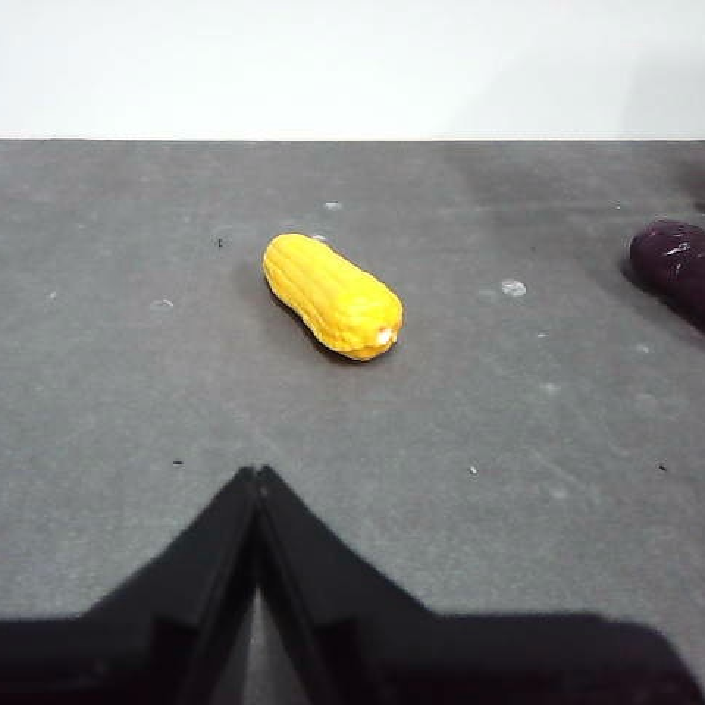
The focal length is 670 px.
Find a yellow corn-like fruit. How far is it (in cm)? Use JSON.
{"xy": [347, 307], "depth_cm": 35.7}
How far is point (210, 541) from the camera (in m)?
0.097
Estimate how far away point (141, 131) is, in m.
0.738
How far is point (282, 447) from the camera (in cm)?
31.5
